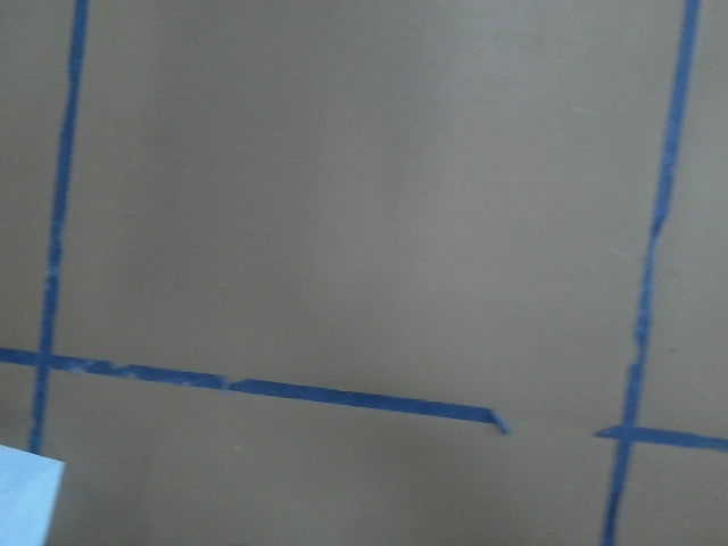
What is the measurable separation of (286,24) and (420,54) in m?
0.095

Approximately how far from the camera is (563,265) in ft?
1.171

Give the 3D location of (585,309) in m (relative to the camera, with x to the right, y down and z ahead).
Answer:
(0.149, 0.026, 0.357)

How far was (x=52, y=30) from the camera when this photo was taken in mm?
369

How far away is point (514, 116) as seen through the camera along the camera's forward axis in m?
0.358

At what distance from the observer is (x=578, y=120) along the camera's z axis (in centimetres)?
35.6

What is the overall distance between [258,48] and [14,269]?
0.233m

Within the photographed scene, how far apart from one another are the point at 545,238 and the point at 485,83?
0.113m

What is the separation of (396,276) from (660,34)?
0.242 metres

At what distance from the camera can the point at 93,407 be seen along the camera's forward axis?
1.218ft

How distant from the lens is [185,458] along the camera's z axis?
369 mm

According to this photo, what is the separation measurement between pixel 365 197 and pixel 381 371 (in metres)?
0.120

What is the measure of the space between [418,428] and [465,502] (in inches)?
2.38

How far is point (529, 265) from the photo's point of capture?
35.8cm

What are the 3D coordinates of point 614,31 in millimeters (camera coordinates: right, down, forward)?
(169, -162, 355)

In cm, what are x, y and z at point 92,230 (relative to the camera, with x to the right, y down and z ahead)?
(-19.2, -2.9, 36.9)

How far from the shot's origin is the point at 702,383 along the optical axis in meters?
0.355

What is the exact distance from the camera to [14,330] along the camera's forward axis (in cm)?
37.3
